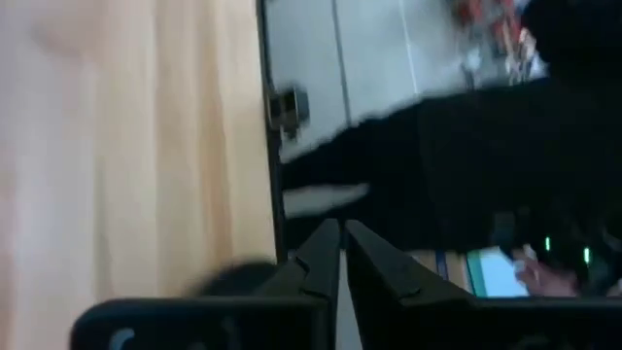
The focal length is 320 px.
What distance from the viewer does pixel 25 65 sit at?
8.60 inches

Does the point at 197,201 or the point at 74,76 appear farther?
the point at 197,201

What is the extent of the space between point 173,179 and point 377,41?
9.771ft

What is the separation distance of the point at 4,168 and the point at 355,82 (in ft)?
7.917

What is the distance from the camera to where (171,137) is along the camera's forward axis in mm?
296

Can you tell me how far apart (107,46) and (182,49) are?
7.4 centimetres

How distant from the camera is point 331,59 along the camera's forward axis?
2.247 meters

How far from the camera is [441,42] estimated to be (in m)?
3.228

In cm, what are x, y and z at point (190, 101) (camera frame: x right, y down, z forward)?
(-12.6, -7.8, 32.0)

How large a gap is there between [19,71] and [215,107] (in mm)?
160

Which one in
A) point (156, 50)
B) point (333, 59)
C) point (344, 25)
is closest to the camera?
point (156, 50)

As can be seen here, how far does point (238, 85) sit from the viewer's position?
0.378 meters

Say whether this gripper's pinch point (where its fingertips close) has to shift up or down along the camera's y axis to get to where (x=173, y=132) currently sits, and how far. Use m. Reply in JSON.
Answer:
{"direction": "up", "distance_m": 0.063}

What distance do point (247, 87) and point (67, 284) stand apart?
270mm

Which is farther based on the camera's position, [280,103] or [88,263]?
[280,103]

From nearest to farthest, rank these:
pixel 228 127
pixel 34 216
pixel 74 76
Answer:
pixel 34 216 → pixel 74 76 → pixel 228 127

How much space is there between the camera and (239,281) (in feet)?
0.853

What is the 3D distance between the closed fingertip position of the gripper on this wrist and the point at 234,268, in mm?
160

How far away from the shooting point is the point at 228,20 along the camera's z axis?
0.385 metres

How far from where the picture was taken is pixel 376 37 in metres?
2.908

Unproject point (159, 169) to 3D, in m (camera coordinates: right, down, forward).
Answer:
(-0.138, -0.008, 0.282)

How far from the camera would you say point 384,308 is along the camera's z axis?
0.064 m

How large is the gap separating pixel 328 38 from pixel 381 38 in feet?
2.986

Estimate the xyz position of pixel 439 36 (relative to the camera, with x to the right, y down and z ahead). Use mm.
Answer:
(1301, -1462, 3221)

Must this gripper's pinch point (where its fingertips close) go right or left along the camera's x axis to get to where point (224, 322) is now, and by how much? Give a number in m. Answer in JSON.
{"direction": "left", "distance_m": 0.020}

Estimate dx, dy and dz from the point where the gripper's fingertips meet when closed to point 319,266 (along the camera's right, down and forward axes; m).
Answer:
(-0.009, 0.001, -0.039)

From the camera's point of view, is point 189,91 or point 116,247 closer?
point 116,247
